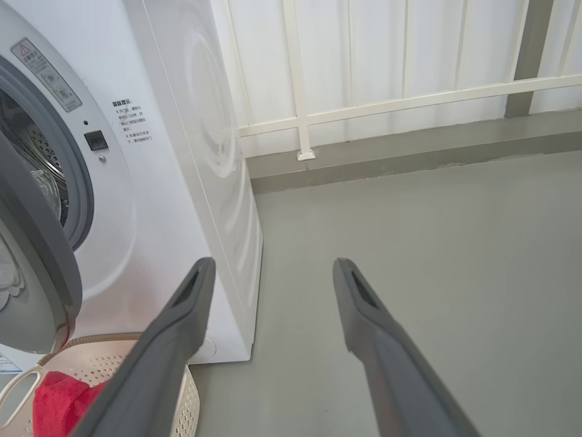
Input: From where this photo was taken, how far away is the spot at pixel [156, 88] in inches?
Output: ~12.8 in
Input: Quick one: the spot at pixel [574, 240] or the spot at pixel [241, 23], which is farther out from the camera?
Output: the spot at pixel [241, 23]
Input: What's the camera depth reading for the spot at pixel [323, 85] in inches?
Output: ~51.2 in
